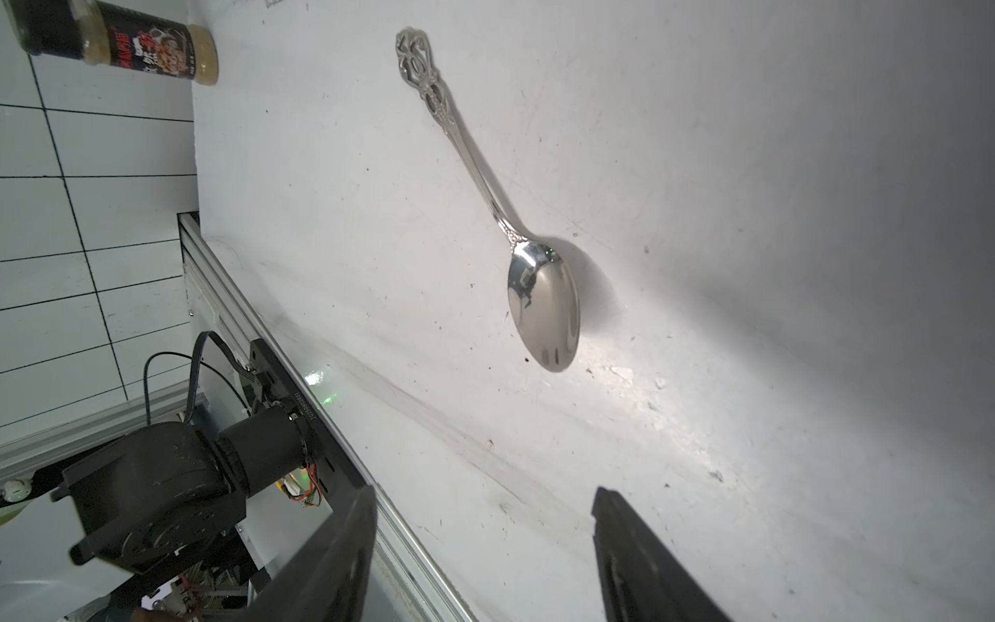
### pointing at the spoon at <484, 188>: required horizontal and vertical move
Left by 0.1 centimeters, then up by 6.3 centimeters

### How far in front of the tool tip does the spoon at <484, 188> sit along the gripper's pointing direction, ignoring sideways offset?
10.3 centimeters

